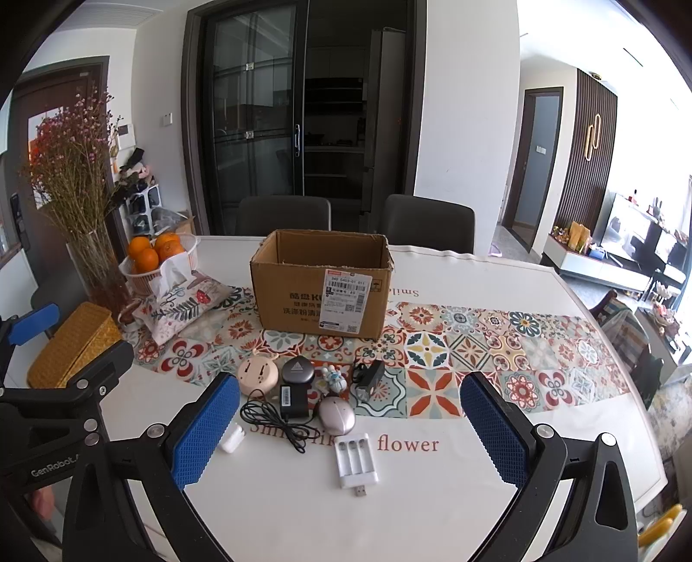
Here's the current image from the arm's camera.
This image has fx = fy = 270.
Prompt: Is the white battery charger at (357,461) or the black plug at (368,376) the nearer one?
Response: The white battery charger

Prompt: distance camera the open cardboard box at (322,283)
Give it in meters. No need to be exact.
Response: 0.44 meters

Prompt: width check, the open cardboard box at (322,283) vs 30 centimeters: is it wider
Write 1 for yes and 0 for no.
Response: 0

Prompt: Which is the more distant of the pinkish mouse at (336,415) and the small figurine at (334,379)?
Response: The small figurine

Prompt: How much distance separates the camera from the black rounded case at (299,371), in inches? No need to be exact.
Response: 16 inches

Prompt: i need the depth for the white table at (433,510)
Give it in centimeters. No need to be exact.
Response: 25 centimeters

